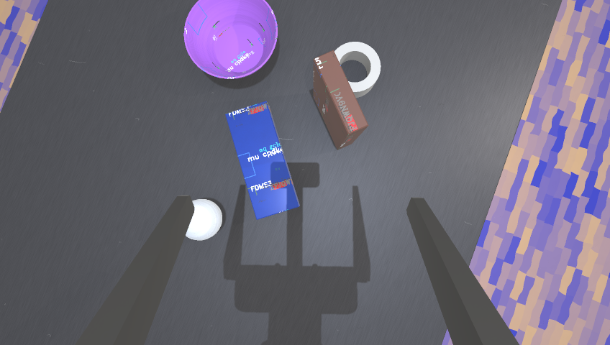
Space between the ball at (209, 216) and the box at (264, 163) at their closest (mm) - 32 mm
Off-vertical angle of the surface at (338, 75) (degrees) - 90 degrees
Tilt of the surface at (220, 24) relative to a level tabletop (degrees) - 53 degrees
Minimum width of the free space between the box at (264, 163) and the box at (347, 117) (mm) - 47 mm
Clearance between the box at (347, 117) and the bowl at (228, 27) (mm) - 49 mm
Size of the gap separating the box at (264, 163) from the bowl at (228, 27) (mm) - 27 mm
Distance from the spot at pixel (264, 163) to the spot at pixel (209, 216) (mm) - 71 mm
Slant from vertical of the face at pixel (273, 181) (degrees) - 90 degrees
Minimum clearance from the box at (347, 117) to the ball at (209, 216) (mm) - 132 mm
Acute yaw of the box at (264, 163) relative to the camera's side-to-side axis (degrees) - 73 degrees
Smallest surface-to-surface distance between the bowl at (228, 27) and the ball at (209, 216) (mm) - 117 mm
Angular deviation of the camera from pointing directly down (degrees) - 3 degrees
